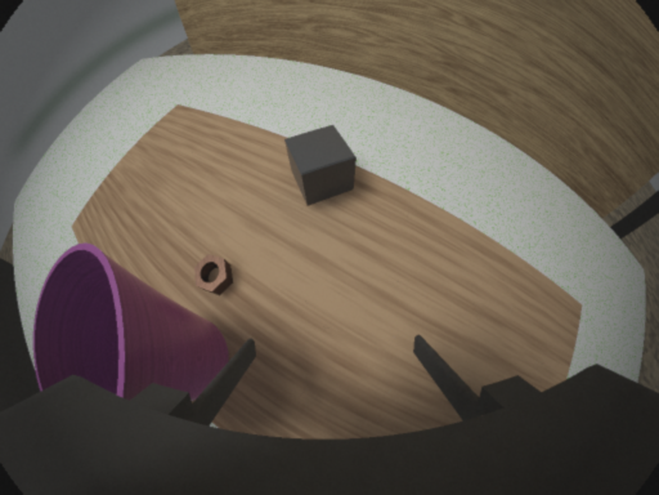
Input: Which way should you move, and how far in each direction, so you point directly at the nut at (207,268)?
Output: left: 96 mm, up: 31 mm
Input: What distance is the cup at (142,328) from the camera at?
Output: about 64 mm
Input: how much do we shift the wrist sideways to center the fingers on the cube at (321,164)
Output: left: 9 mm
